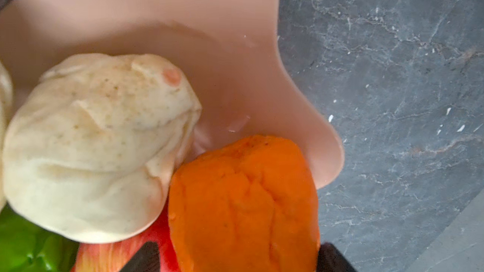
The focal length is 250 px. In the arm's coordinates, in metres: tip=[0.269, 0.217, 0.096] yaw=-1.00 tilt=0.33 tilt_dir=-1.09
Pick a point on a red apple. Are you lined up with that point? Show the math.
Red apple: pixel (102, 260)
Where the gripper would land: (236, 254)
Gap right in the picture ≈ -0.050 m
Gap up in the picture ≈ -0.008 m
Picture right, in the arm's axes = (cos(yaw), sin(yaw)) = (cos(-1.00), sin(-1.00)) = (0.540, -0.841)
Picture up, in the arm's axes = (-sin(yaw), cos(yaw)) = (0.841, 0.540)
Move = gap right · picture right + gap up · picture up = -0.050 · (0.540, -0.841) + (-0.008) · (0.841, 0.540) = (-0.034, 0.038) m
Target = tip + move = (0.269, 0.217) + (-0.034, 0.038) = (0.235, 0.255) m
Length of the move = √((-0.034)² + 0.038²) = 0.051 m
Lined up (within 0.02 m)? 0.051 ≥ 0.02, so no
